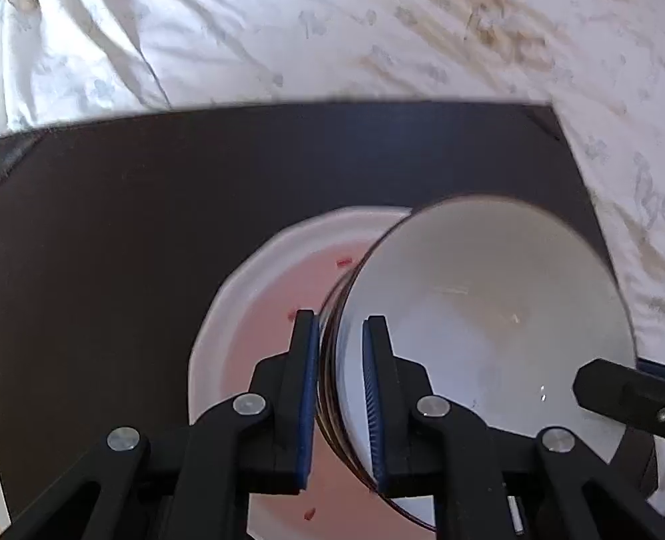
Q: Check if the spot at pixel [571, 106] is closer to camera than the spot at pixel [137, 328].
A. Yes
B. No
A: B
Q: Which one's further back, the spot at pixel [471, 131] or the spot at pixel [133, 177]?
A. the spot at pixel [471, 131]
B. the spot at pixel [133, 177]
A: A
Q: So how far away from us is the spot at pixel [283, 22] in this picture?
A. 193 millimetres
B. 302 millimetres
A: B
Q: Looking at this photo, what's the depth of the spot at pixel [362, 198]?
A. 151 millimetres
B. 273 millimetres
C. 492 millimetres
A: B
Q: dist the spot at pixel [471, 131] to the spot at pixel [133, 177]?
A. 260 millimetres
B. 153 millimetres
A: A
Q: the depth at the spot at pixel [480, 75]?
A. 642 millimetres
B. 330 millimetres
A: B
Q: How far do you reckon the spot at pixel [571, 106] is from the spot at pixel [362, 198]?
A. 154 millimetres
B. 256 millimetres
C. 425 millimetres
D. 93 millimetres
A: B
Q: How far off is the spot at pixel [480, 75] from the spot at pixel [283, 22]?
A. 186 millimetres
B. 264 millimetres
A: A
